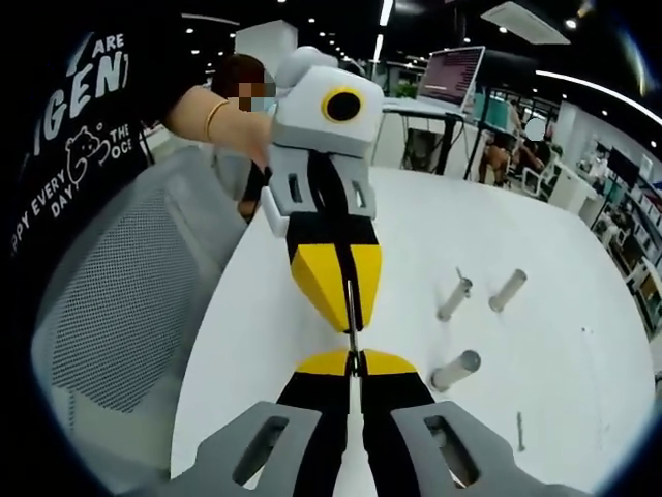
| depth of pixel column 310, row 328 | 217 millimetres |
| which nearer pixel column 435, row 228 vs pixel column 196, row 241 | pixel column 196, row 241 |
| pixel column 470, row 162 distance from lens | 1539 millimetres |
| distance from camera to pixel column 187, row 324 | 216 millimetres |
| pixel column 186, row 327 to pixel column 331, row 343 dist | 188 millimetres |
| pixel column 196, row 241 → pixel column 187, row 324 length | 112 millimetres |
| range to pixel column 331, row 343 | 207 millimetres |
